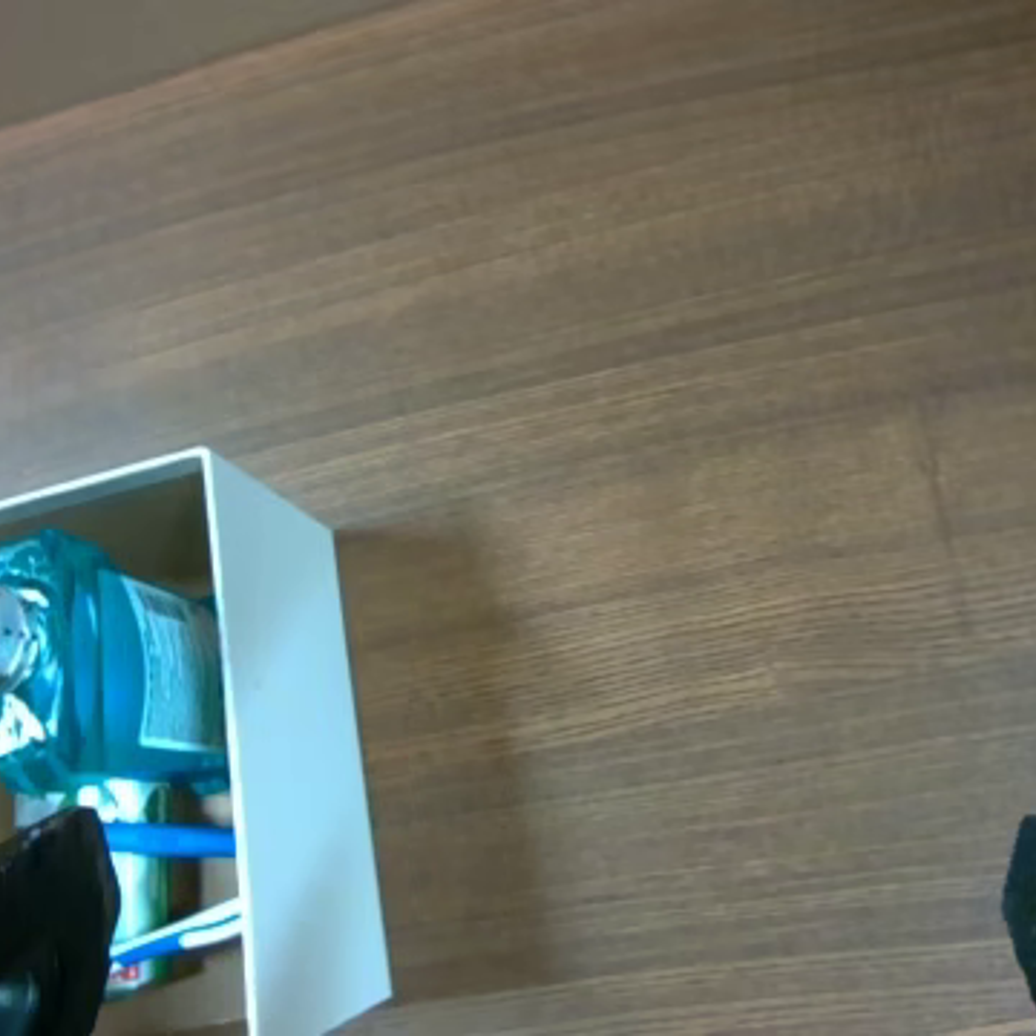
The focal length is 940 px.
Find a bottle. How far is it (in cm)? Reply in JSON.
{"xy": [47, 643], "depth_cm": 25.5}
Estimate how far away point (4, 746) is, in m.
0.25
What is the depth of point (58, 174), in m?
0.49
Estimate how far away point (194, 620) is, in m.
0.32
